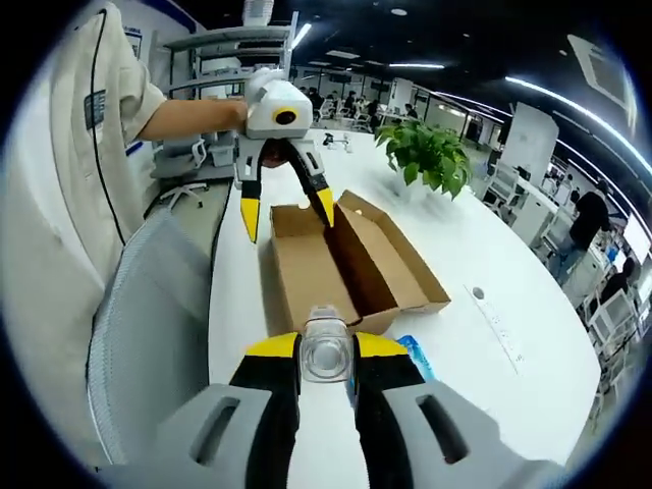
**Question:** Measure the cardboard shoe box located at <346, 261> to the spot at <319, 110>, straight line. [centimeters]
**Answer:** 592.9 centimeters

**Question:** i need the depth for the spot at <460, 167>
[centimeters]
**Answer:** 58.8 centimeters

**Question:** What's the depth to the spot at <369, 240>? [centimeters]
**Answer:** 45.3 centimeters

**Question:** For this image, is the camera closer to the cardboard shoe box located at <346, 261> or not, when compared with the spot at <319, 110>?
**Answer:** yes

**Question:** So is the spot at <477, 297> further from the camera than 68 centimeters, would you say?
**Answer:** no

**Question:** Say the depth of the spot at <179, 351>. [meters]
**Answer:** 0.265 meters

